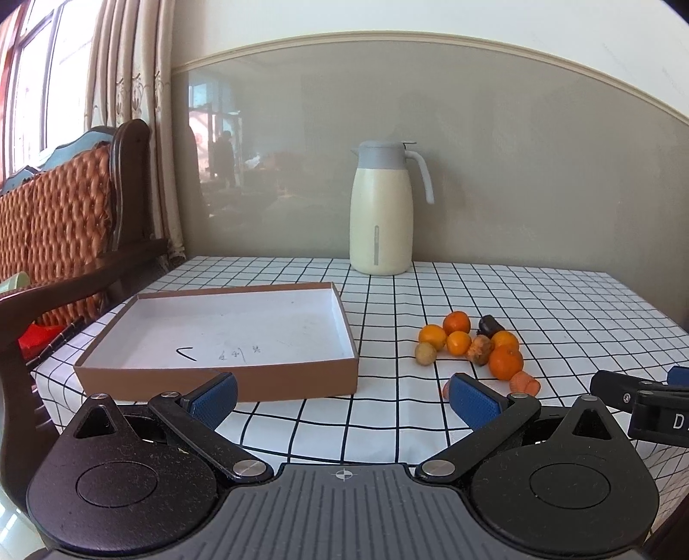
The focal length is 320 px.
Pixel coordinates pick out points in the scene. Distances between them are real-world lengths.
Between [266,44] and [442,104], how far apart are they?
46.1 centimetres

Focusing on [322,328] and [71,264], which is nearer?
[322,328]

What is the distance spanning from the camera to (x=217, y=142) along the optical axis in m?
0.720

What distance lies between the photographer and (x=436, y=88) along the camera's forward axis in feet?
1.989

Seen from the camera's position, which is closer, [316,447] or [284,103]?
[316,447]

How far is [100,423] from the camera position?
7.1 cm

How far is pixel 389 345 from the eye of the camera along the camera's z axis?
418 mm

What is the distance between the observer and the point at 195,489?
0.050 meters

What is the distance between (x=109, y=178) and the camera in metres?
0.603

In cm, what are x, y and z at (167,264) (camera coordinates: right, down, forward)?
(-49.7, -9.5, 80.8)

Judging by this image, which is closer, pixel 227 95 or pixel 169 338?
pixel 169 338

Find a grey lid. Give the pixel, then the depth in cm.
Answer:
[381,156], 57.1 cm

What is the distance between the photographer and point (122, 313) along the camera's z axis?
403 millimetres

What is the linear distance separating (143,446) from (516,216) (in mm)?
820

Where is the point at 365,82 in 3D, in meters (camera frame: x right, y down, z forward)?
(0.048, -0.498, 0.624)

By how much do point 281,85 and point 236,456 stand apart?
2.668ft

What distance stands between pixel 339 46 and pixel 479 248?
1.973ft

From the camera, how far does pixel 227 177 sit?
2.471 feet
